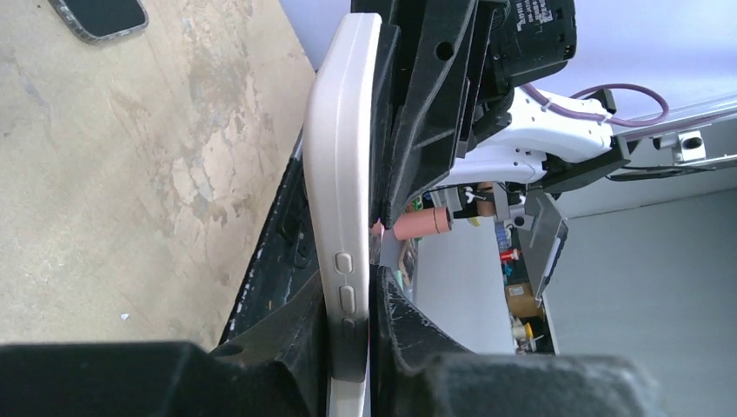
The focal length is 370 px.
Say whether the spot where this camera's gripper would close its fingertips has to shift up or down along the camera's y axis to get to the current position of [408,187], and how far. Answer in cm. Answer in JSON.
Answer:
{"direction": "up", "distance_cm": 3.6}

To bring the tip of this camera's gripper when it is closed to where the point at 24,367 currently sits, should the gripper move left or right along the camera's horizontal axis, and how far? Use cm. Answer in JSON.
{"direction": "left", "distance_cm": 2.3}

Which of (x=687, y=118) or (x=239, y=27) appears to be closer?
(x=239, y=27)

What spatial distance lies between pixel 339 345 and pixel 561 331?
312.5 cm

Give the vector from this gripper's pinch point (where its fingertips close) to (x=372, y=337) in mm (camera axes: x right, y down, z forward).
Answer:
(7, 9, -47)

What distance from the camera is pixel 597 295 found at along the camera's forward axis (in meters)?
2.846

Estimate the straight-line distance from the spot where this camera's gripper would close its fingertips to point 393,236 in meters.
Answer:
0.764

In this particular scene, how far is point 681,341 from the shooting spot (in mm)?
2510

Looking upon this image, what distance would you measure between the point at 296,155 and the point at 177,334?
12.25 inches

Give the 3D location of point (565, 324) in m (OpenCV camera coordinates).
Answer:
(1.437, 0.843, 2.786)

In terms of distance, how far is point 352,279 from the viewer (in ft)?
0.286

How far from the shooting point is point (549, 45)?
235 millimetres

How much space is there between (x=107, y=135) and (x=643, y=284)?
3427 mm

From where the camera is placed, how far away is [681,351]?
2.479 meters

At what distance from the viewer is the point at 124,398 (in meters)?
0.030

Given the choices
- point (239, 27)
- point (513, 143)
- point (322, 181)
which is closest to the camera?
point (322, 181)

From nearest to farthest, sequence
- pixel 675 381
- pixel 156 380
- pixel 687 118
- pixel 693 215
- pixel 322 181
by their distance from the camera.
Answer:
pixel 156 380 < pixel 322 181 < pixel 687 118 < pixel 675 381 < pixel 693 215

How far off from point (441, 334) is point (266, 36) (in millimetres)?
568

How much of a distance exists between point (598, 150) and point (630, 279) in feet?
9.962

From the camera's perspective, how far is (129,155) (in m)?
0.300

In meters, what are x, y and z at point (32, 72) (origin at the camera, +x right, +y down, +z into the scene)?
(-0.227, -0.093, 0.246)

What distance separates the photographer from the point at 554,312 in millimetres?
2862

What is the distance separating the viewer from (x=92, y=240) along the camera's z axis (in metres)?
0.261

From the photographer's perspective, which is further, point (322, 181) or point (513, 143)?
point (513, 143)

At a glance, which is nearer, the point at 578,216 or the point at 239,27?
the point at 239,27

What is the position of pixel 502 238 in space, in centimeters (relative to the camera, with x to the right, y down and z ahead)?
(110.0, 22.4, 318.8)

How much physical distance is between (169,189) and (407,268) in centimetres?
68.4
